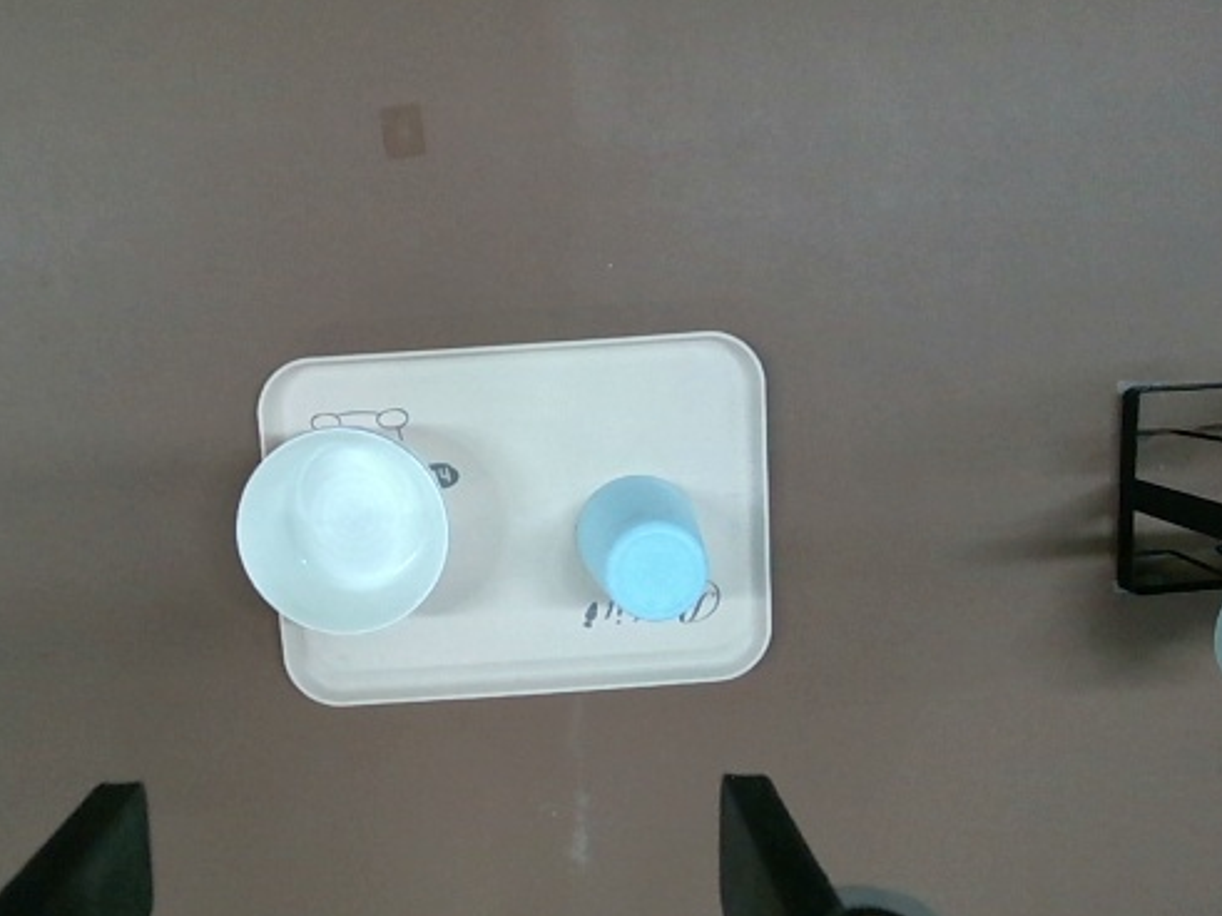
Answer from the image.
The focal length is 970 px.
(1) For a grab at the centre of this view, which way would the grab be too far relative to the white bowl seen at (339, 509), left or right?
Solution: right
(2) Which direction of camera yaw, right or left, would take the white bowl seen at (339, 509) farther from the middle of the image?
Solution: right
